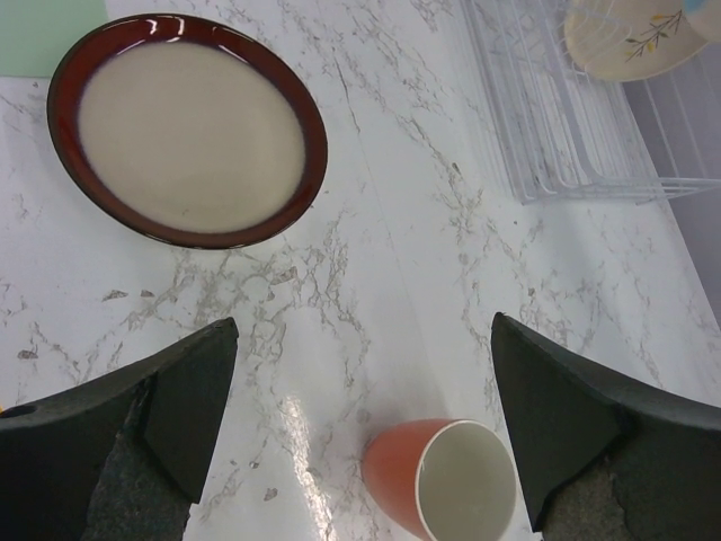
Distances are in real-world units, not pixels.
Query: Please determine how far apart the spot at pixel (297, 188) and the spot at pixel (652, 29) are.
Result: 53.5 centimeters.
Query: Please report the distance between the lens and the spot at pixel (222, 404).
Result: 13.4 centimeters.
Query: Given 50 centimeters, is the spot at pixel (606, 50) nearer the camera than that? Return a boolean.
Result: False
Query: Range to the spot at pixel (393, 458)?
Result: 30.7 centimeters.
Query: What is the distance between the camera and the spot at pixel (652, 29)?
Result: 57.1 centimeters.
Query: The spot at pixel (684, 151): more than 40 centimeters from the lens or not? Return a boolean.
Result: True
